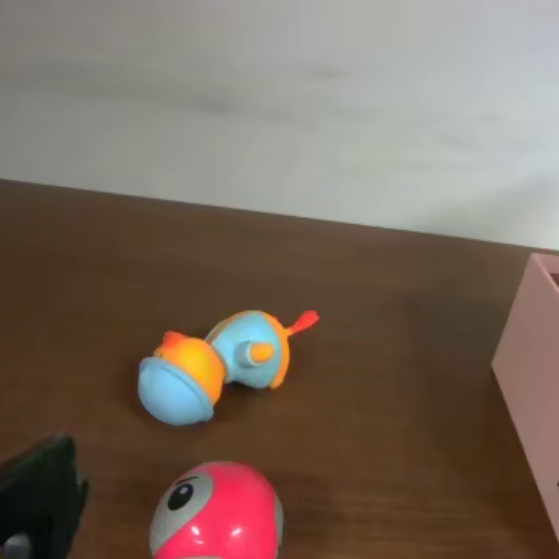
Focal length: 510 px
- Please tell me the depth of the red ball toy as seen from the camera. (Unit: centimetres) Number only.
= 21.3
- Is the red ball toy located on the left relative to the gripper in this image?
= Yes.
